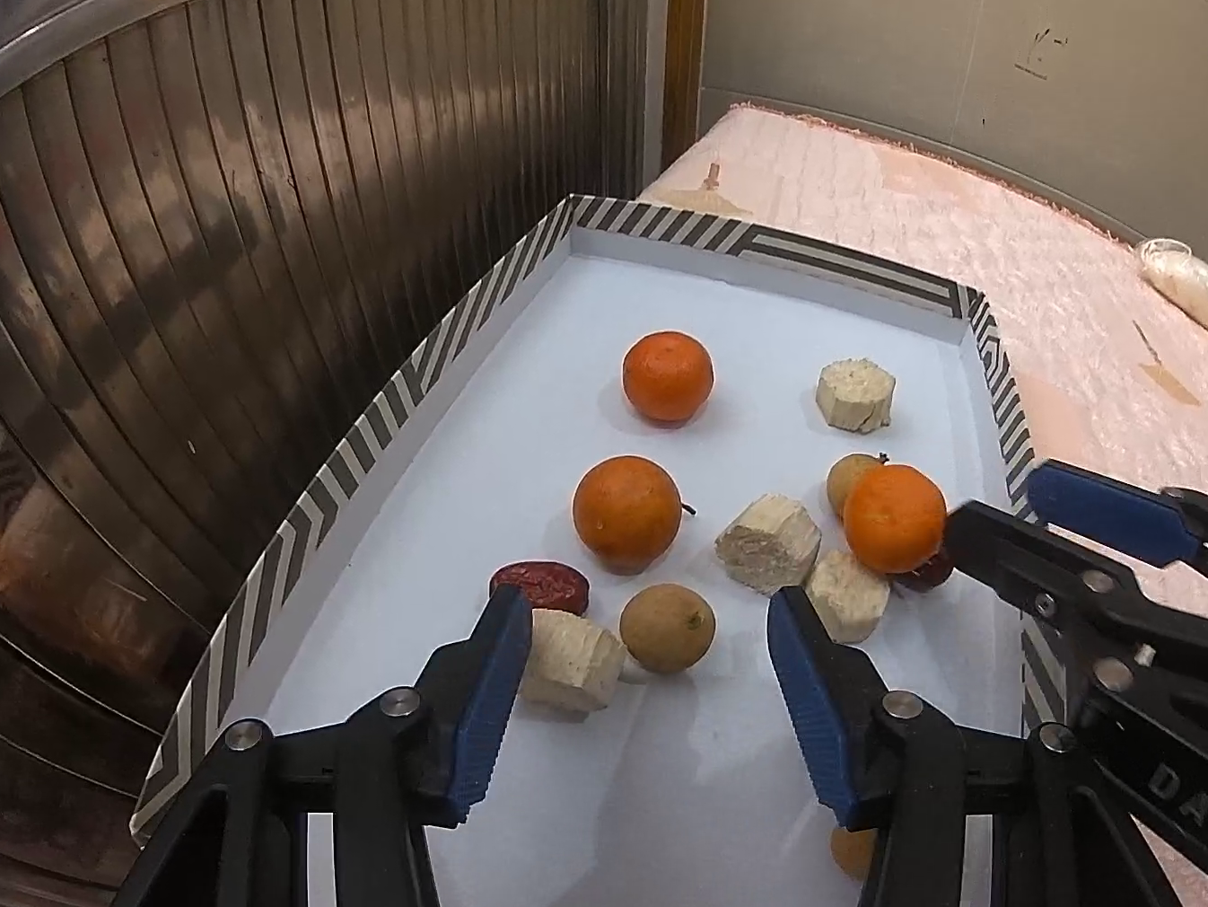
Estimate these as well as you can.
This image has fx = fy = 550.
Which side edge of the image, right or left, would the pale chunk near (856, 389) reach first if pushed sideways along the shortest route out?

right

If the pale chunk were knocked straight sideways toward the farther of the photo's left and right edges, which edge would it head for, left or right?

left

